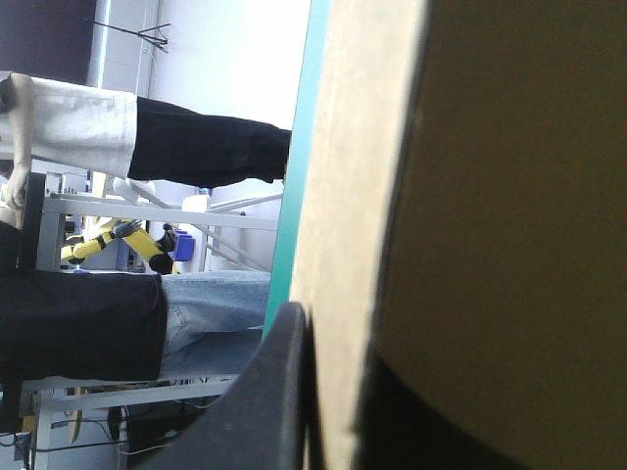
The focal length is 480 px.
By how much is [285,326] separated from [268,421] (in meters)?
0.03

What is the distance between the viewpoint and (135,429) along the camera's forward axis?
2.21 meters

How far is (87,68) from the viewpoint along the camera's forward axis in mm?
4011

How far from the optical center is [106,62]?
161.02 inches

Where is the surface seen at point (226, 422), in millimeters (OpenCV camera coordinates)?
(-12, 30, 70)

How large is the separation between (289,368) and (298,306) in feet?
0.10

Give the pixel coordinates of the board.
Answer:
(342, 196)

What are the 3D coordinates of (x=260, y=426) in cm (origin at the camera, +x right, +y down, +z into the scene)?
(-0.7, 3.0, 6.8)

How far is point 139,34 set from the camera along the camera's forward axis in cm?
414.7

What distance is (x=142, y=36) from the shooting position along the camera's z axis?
415.9cm

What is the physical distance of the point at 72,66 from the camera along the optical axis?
12.994 feet

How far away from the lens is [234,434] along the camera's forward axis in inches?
2.61

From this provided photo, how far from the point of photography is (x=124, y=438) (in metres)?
2.20
